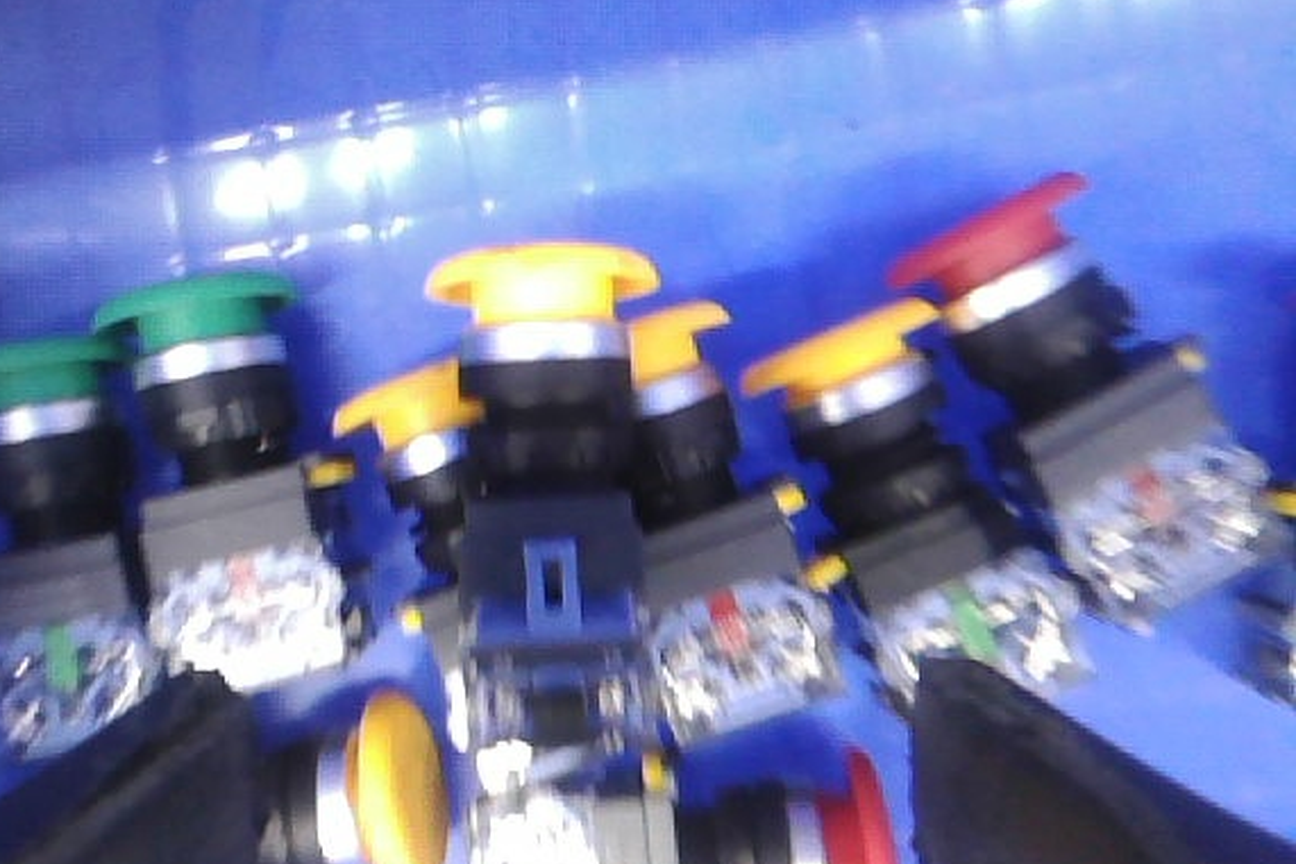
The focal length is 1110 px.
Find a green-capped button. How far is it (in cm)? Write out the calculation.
Location: (209, 307)
Edges: (97, 330), (295, 291)
Size in the image = √((295 − 97)² + (330 − 291)²) = 202 px
Real size ≈ 3.8 cm
Distance = focal length × real size / size in the image = 1110 × 3.8 / 202 = 20.9 cm
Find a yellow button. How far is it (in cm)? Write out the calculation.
Location: (552, 280)
Edges: (427, 289), (656, 276)
Size in the image = √((656 − 427)² + (289 − 276)²) = 229 px
Real size ≈ 3.8 cm
Distance = focal length × real size / size in the image = 1110 × 3.8 / 229 = 18.4 cm
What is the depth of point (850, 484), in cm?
20.7
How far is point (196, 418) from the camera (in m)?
0.210
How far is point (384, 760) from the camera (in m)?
0.204
